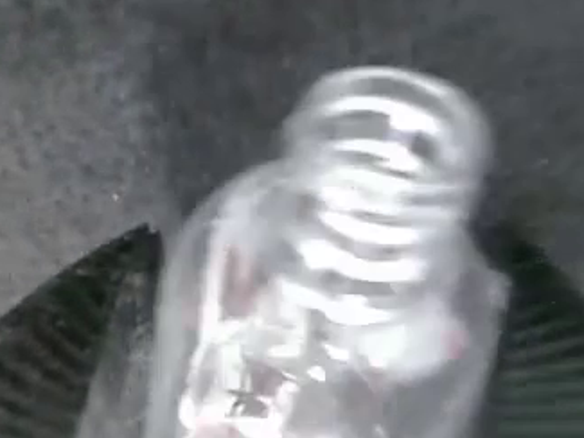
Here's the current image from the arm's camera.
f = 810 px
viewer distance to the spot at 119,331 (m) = 0.109
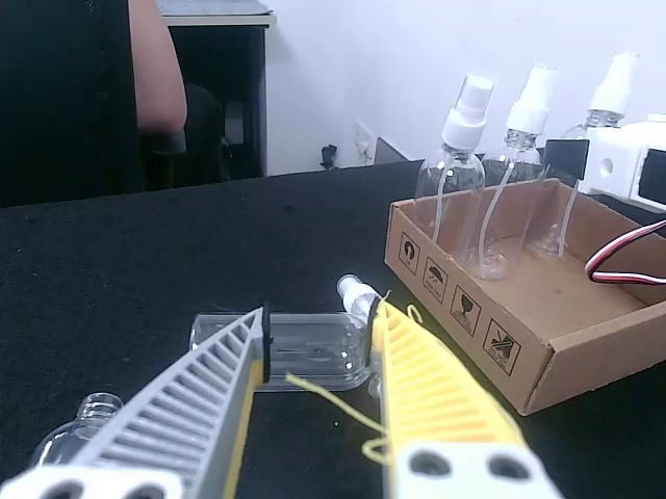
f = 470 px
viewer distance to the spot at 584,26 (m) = 0.742
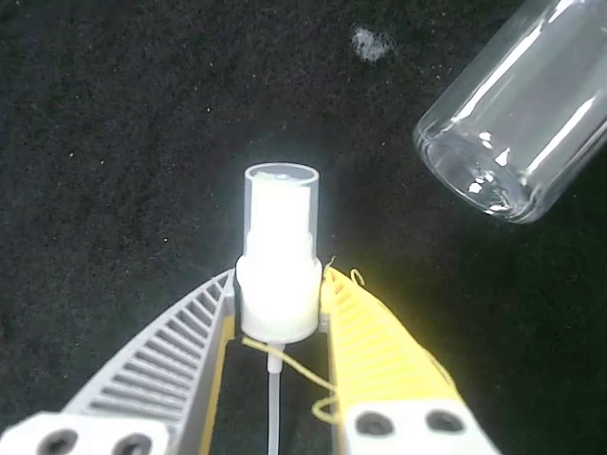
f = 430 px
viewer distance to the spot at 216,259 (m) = 0.146
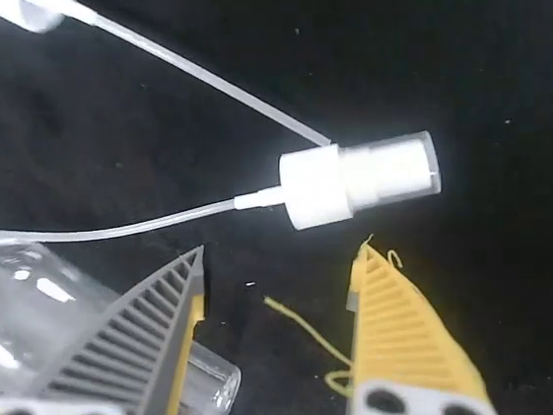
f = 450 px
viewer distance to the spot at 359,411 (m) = 0.074
